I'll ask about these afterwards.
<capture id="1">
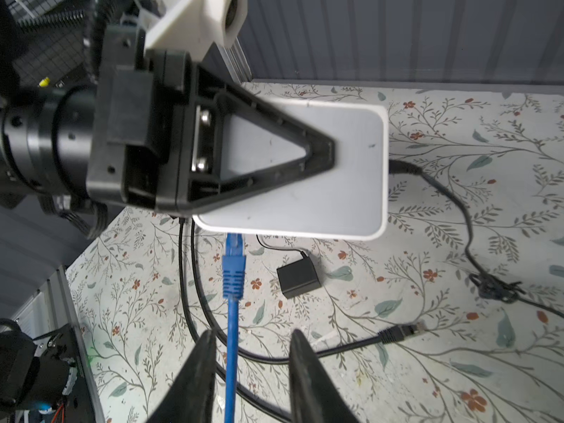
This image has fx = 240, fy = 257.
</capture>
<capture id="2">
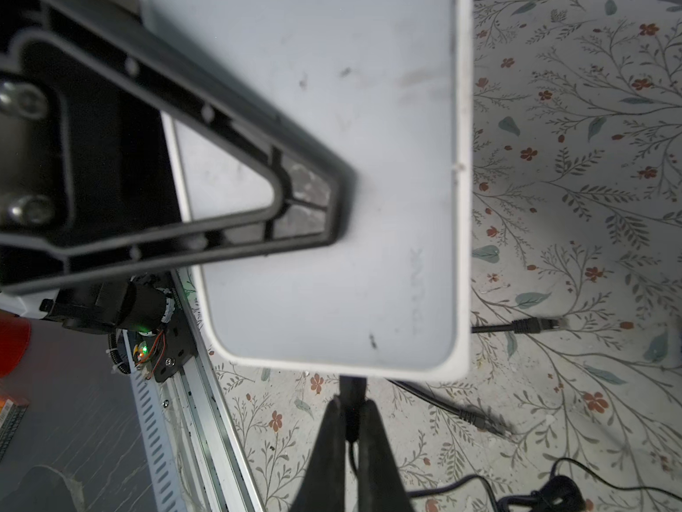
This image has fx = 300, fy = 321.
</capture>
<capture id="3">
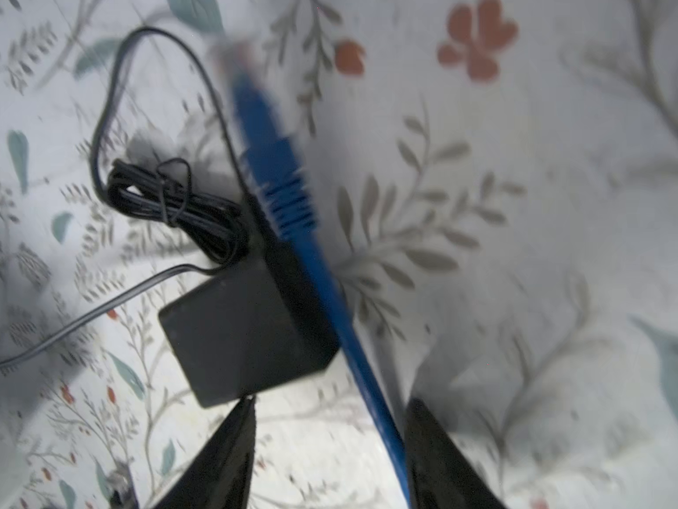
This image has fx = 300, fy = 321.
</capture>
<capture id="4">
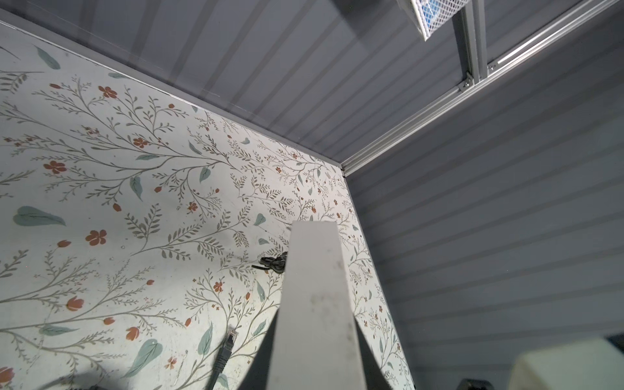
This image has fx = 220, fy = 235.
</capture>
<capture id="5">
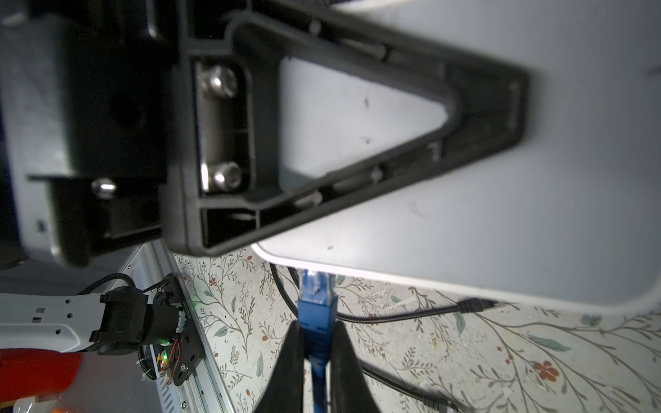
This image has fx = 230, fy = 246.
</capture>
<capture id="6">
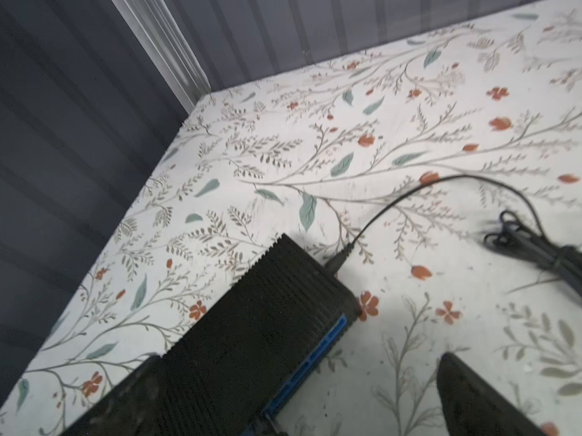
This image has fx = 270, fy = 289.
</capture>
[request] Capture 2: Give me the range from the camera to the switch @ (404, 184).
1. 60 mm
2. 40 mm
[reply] 1
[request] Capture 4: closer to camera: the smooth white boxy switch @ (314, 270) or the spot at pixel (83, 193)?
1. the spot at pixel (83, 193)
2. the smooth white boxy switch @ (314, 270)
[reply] 2
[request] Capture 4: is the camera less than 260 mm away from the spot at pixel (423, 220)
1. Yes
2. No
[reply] 2
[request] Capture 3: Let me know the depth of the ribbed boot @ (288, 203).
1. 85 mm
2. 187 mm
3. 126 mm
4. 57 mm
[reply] 1
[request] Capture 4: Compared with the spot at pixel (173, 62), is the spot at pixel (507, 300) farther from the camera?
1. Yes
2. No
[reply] 1
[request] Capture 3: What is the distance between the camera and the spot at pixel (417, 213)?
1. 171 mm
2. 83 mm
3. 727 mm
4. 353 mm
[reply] 2
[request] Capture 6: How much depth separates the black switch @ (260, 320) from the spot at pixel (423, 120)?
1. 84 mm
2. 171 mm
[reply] 1
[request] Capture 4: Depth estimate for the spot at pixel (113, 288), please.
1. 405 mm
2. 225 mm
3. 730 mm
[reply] 2
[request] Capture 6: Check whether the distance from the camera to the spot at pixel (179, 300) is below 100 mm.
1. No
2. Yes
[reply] 1
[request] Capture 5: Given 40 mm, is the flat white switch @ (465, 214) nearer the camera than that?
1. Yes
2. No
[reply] 2
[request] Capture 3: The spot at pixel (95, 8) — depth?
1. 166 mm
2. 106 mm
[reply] 2
